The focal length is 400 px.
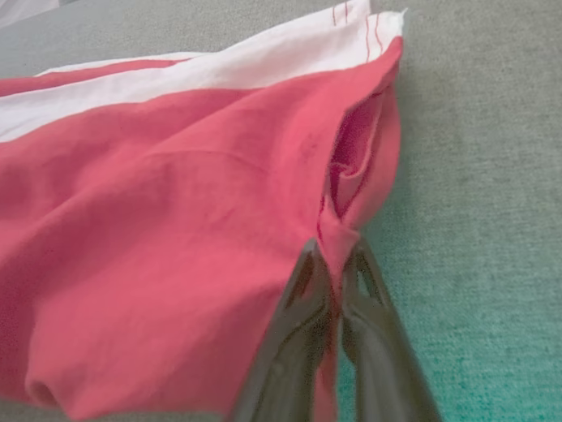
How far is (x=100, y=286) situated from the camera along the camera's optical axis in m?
0.126

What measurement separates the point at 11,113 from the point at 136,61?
0.063 metres

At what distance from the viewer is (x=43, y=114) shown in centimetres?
19.4

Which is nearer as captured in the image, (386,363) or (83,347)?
(386,363)

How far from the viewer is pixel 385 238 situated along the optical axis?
12.7cm

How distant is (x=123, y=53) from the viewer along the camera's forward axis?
25.1 centimetres

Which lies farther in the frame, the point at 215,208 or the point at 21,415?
the point at 21,415

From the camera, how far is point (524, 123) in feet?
0.427

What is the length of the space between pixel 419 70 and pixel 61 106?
0.160 m

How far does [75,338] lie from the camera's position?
0.116 metres

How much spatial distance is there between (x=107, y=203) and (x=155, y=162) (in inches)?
0.76

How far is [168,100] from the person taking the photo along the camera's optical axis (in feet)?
0.523

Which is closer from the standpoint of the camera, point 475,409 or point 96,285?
point 475,409

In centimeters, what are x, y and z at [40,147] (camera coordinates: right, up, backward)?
(-9.0, 2.4, -16.2)

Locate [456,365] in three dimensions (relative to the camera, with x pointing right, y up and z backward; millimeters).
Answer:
(48, -42, -103)

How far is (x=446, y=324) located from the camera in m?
0.109

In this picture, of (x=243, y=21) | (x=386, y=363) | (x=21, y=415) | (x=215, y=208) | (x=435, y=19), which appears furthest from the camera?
(x=243, y=21)

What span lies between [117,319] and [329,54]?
12.0cm

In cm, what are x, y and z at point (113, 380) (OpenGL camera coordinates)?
(-4.2, -4.3, -10.7)

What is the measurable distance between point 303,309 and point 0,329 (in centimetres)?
10.4

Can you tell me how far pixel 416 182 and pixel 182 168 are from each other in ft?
0.252

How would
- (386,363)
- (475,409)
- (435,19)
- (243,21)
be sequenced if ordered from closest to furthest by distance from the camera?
(386,363), (475,409), (435,19), (243,21)

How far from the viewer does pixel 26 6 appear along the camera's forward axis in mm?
1599
